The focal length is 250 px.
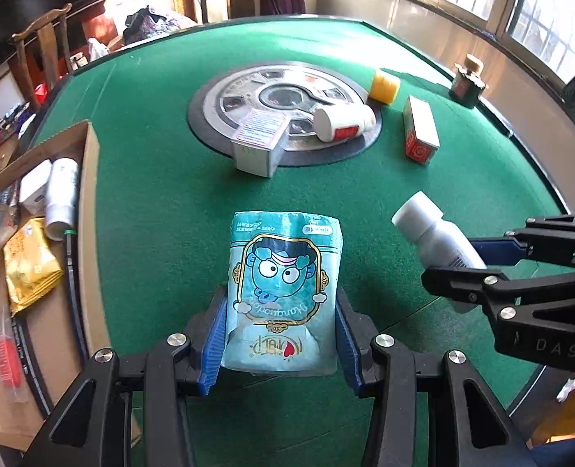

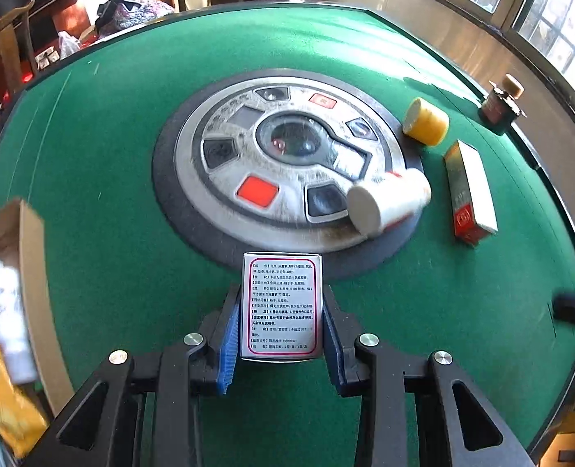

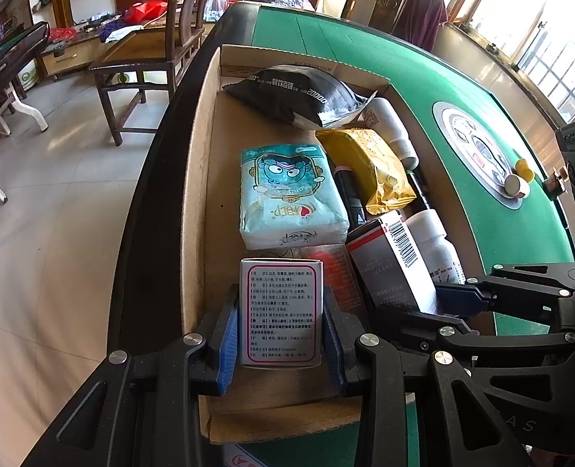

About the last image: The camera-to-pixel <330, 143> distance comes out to 18.5 cm.
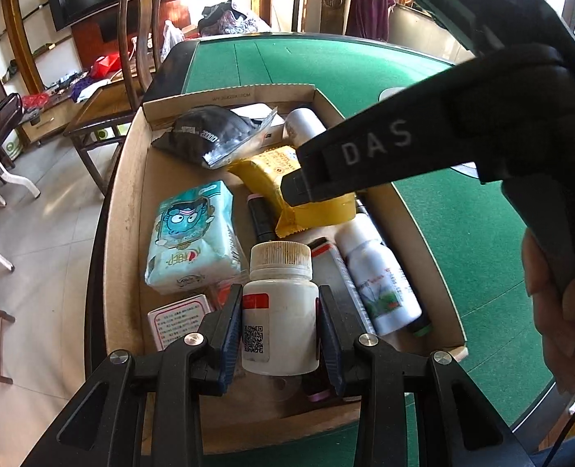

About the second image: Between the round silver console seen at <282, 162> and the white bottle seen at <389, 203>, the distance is 8.3 cm.
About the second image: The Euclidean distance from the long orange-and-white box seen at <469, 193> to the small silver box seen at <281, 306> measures 17.0 cm.
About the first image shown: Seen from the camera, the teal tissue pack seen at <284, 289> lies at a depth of 10.7 cm.
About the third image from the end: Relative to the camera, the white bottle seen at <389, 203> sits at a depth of 14.1 cm.
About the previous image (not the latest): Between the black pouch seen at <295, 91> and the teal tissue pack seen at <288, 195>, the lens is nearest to the teal tissue pack.
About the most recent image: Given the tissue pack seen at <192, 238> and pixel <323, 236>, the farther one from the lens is pixel <323, 236>.
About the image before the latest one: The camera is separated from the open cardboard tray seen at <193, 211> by 12.7 cm.
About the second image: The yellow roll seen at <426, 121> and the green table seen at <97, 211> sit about 28.4 cm from each other.
